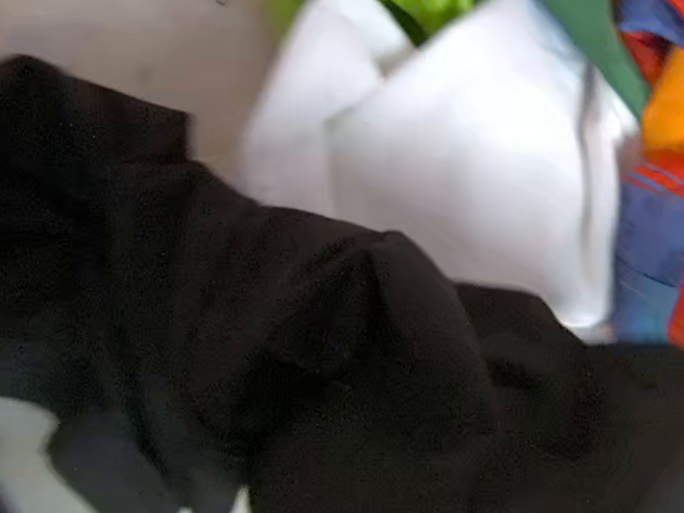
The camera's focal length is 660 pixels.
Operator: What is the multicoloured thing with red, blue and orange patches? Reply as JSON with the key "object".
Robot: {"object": "colourful fabric"}
Operator: Tell me how far into the scene pixel (672, 303) sits, measured from the camera.
Robot: 0.222 meters
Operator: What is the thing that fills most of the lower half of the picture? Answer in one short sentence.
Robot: It is a crumpled piece of dark fabric, possibly a garment.
Operator: How far does the camera sit from pixel (265, 174)?
Robot: 0.239 meters
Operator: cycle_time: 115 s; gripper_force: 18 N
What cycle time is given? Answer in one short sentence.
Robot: The cycle time is 115 s.
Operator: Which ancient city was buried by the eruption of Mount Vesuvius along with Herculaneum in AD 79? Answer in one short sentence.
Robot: The city of Pompeii was buried by that eruption.
Operator: From this vantage point, how far off is the point at (456, 150)?
Robot: 0.243 meters
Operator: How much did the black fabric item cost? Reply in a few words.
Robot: Can't tell from the photo.
